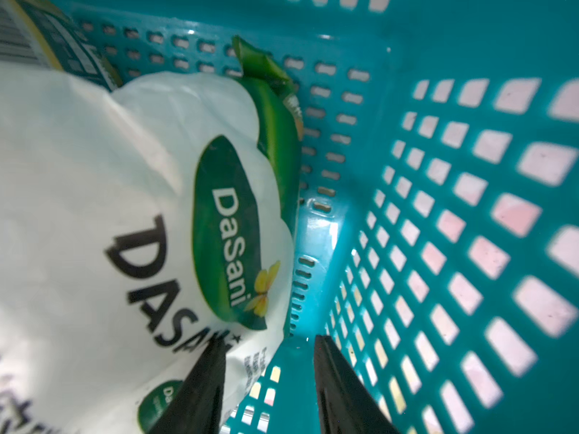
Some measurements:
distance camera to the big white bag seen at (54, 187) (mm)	44
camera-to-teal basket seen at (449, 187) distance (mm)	75
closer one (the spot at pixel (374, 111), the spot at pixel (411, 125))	spot at pixel (411, 125)
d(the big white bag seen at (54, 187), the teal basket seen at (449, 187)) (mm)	98
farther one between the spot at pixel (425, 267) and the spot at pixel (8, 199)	spot at pixel (425, 267)
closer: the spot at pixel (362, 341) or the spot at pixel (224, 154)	spot at pixel (224, 154)
